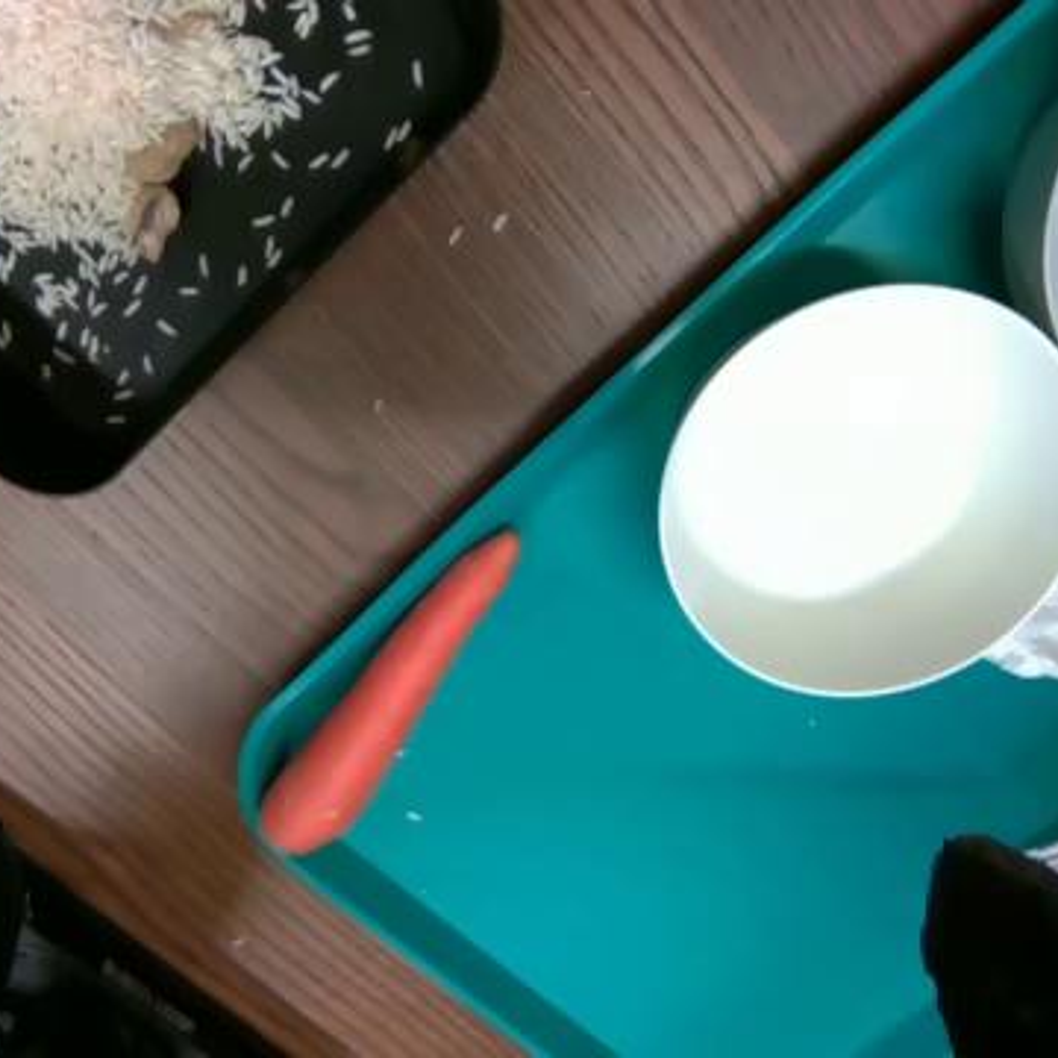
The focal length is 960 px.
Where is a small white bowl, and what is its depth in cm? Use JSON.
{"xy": [880, 471], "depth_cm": 30.0}
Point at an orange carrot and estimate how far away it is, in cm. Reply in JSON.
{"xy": [327, 783], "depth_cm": 31.5}
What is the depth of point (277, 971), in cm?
38.5
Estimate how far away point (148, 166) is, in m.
0.266
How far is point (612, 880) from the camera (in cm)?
36.5
